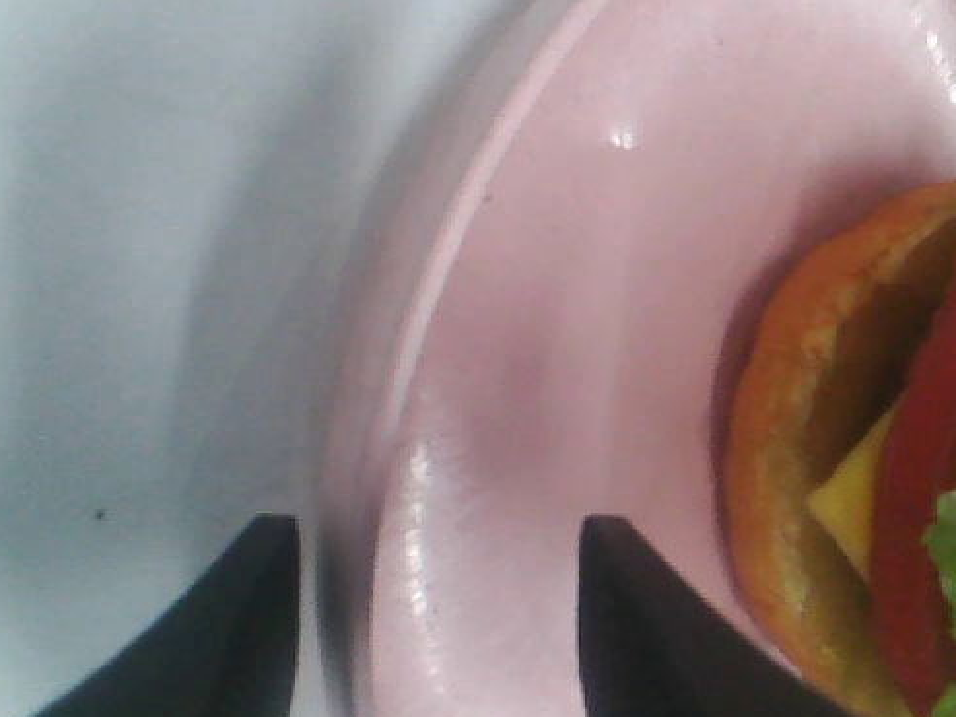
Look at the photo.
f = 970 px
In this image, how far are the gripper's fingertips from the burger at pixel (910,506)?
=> 0.073 meters
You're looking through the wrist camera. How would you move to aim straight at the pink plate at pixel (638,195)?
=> right 0.034 meters, up 0.035 meters
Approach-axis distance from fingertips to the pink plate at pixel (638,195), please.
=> 0.059 meters
